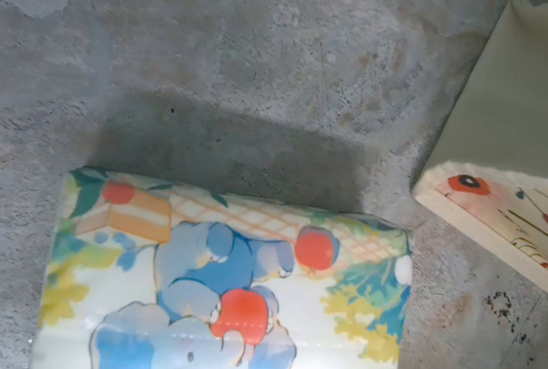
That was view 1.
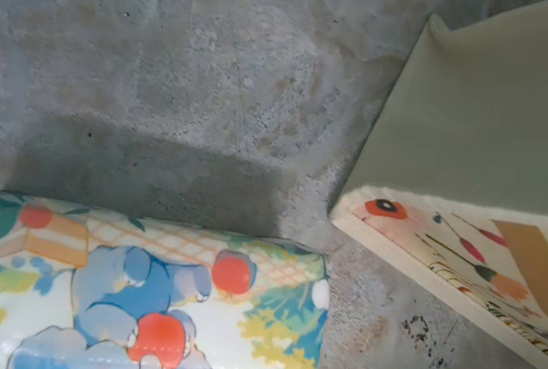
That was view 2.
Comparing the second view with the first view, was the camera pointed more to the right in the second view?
yes
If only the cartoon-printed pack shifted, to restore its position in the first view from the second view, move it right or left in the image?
right
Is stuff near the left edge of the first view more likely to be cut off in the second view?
yes
